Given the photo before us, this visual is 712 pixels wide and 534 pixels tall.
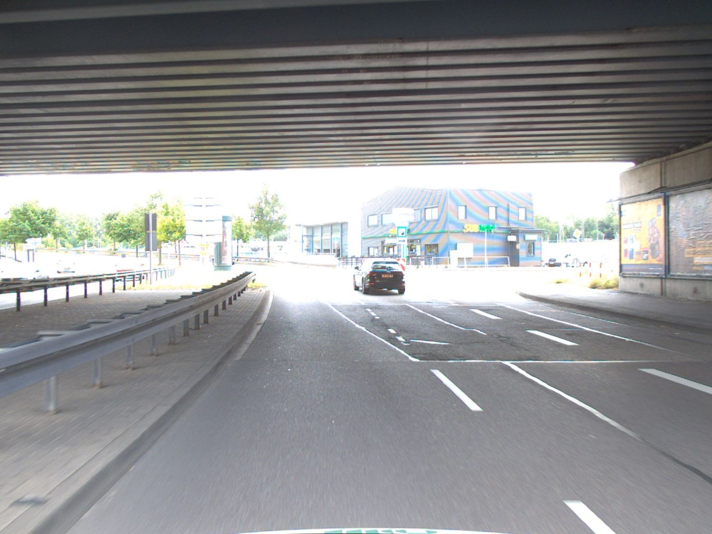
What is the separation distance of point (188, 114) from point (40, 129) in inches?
197

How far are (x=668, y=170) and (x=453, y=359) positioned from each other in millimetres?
16962

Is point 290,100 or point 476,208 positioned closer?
point 290,100

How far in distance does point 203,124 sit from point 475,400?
46.2 ft

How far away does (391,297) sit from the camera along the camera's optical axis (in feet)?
91.8

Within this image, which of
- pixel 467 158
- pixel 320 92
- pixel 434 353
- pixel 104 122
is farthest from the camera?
pixel 467 158

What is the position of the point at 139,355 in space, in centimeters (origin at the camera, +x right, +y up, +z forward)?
(-319, -125, 1056)

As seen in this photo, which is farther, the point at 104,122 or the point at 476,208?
the point at 476,208

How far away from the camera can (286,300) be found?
2613cm

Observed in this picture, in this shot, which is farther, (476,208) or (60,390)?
(476,208)

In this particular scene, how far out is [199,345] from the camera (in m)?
11.9

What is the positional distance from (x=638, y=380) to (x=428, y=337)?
5621 mm

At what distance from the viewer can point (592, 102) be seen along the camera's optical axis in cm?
1795

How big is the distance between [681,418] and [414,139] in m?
16.8

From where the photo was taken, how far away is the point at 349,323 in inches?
706

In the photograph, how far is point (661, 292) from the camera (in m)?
25.7

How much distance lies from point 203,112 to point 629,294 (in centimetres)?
1652

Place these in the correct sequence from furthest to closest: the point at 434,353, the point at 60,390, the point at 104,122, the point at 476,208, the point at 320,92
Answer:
the point at 476,208 > the point at 104,122 > the point at 320,92 > the point at 434,353 > the point at 60,390

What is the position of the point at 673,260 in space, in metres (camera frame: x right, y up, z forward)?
(10.84, 0.22, 24.71)

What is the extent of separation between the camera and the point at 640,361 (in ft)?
37.9

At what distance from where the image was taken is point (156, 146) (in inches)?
945

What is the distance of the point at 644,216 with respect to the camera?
26.9m

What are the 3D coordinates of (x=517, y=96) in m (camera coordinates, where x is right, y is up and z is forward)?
(3.84, 3.88, 17.18)
